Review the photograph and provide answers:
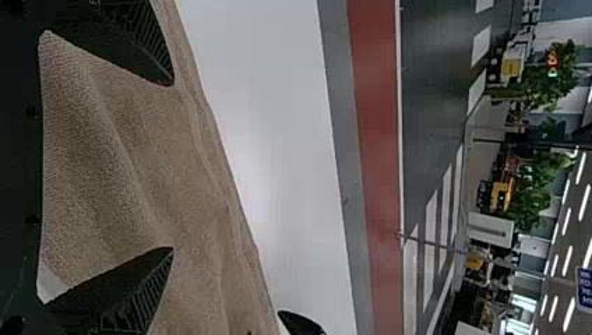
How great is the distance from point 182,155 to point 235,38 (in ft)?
0.448

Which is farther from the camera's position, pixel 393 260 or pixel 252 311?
pixel 393 260

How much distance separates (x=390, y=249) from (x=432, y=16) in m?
2.675

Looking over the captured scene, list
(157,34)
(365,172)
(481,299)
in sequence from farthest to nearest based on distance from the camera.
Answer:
1. (481,299)
2. (365,172)
3. (157,34)

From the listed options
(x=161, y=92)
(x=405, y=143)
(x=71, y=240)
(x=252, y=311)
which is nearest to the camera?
(x=71, y=240)

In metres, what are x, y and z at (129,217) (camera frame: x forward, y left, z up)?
(0.226, 0.126, -0.038)

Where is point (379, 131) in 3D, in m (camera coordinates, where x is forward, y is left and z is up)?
(2.678, -0.734, 0.304)

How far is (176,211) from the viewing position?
0.269 metres

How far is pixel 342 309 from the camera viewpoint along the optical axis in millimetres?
611

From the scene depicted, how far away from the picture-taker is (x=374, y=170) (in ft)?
8.965

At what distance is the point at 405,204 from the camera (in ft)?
11.783

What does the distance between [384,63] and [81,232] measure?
8.851 ft

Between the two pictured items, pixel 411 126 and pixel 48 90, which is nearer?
pixel 48 90

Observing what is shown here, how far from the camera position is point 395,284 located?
3725 millimetres

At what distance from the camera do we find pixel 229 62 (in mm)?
312

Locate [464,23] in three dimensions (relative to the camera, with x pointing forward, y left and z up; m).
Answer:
(4.685, -2.628, 2.243)

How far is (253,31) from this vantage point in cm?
32.9

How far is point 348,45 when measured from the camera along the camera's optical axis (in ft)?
6.767

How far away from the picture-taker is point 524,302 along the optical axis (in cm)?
781.8

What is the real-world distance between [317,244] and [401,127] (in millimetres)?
2851

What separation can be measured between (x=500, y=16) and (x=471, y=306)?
768.2 cm

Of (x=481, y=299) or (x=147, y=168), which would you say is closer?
(x=147, y=168)

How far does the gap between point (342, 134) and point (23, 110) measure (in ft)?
6.987
